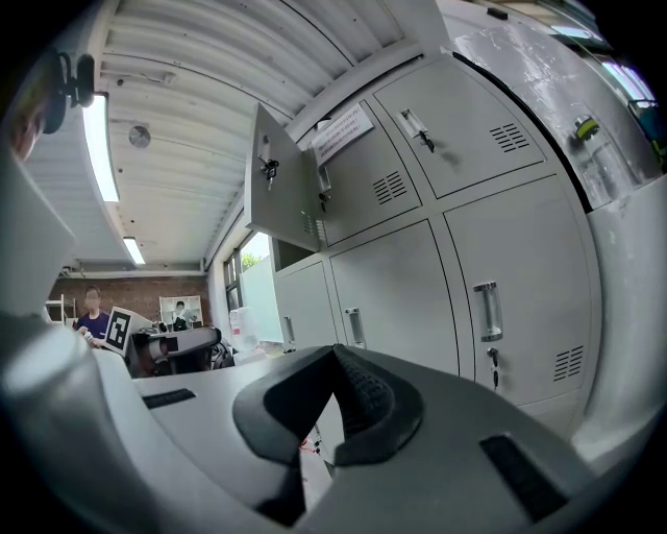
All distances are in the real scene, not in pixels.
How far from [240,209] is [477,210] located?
99.24 inches

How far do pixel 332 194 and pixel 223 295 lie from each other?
13.212 ft

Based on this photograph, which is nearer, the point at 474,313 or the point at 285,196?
the point at 474,313

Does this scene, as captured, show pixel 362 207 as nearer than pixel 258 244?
Yes

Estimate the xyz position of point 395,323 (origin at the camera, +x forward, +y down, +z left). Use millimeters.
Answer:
(318, 121, -130)

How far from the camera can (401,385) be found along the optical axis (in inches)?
2.31

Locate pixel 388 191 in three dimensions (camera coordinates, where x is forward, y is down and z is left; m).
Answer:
(0.330, -0.175, -0.121)

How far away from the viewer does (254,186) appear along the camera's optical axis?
0.256 m

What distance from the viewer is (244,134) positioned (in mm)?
1134

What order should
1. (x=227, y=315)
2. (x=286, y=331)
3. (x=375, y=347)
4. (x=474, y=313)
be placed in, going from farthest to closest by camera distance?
(x=227, y=315), (x=286, y=331), (x=375, y=347), (x=474, y=313)

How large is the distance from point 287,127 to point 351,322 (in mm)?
1775

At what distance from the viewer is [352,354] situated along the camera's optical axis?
0.094m

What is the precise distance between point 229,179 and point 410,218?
7.393ft

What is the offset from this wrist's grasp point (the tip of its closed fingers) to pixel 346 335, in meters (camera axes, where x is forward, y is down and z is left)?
(0.290, 0.125, -0.037)

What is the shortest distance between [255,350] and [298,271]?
4.577 ft

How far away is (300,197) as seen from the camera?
0.424m

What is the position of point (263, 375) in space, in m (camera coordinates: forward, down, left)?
(0.065, 0.053, 0.036)

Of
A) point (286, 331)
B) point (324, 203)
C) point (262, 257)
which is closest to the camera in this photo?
point (324, 203)

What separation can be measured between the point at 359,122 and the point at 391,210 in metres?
0.306

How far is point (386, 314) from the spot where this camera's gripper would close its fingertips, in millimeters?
261

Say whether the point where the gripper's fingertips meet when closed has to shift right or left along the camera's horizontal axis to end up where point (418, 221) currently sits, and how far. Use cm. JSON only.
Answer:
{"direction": "right", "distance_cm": 17.5}

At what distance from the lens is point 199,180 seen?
1.443 metres

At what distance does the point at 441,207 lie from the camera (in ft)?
0.853

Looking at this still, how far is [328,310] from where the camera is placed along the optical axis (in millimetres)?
435

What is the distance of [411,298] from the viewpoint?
29.9 cm

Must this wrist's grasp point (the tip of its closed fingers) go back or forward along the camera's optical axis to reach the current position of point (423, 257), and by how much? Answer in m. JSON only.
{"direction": "forward", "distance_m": 0.178}
